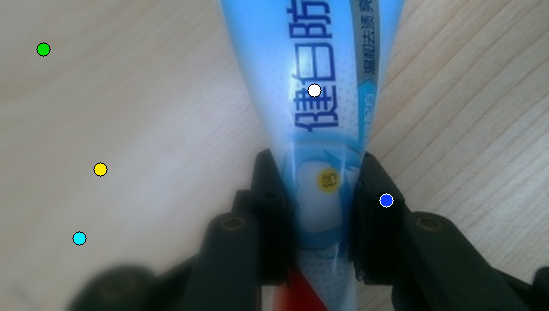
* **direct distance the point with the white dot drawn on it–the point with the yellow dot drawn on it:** 10.5 cm
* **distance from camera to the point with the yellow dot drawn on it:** 13.6 cm
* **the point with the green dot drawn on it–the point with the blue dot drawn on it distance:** 14.6 cm
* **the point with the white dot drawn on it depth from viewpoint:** 7.7 cm
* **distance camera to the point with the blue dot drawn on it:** 7.4 cm
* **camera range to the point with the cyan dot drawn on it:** 14.0 cm
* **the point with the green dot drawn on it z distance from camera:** 13.2 cm
